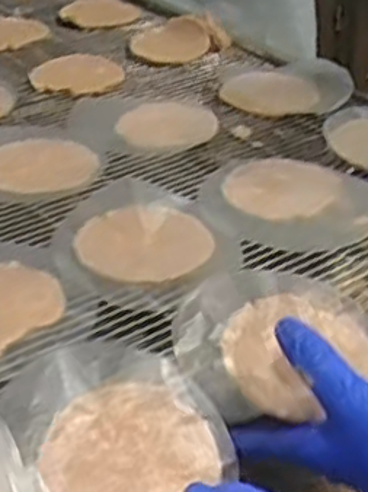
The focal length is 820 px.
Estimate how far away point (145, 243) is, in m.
0.520
